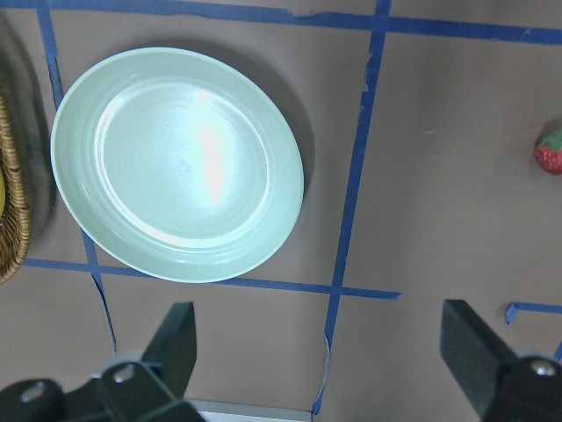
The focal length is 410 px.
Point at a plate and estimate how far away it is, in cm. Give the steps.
Pixel: (176, 157)
Edge pixels: (75, 81), (278, 247)
Size in pixels = √((278 - 75)² + (247 - 81)²) = 262 px
True size ≈ 19.2 cm
Distance from the camera = focal length · true size / size in pixels = 410 · 19.2 / 262 = 30.0 cm
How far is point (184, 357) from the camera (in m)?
0.13
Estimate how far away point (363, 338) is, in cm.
42.3
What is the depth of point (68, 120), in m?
0.30
